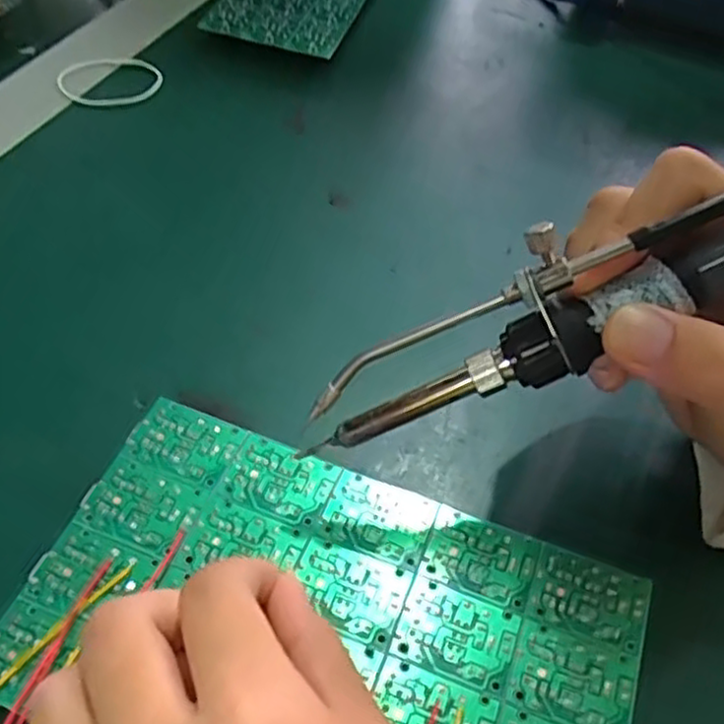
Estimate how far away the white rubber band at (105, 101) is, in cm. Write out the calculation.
Edge pixels: (56, 84), (163, 81)
True size ≈ 5.7 cm
Apparent size = √((163 − 56)² + (84 − 81)²) = 107 px
Focal length ≈ 720 px
Depth = focal length × true size ÷ apparent size = 720 × 5.7 ÷ 107 = 38.4 cm
